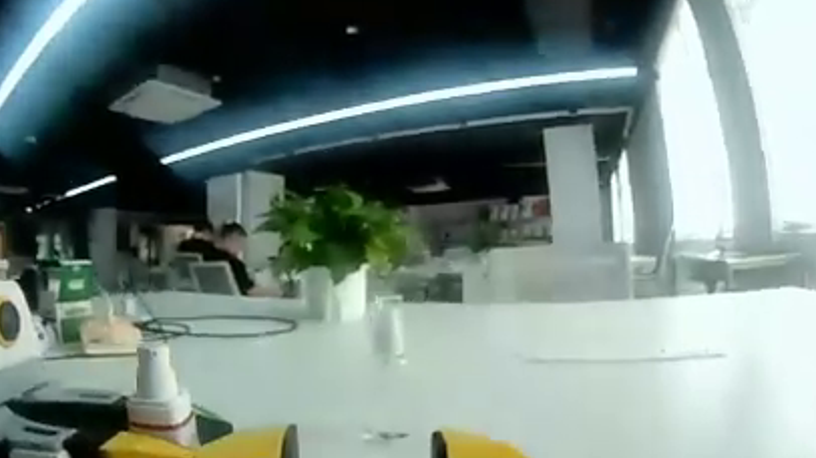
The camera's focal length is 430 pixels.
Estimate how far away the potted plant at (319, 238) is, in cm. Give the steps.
Real size ≈ 27.2 cm
Edges: (271, 205), (365, 271)
Apparent size = sqrt((365 - 271)^2 + (271 - 205)^2) = 115 px
Distance = focal length * real size / apparent size = 430 * 27.2 / 115 = 101.7 cm
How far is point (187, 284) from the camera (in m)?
3.550
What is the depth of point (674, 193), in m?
3.421
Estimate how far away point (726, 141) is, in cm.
201.3
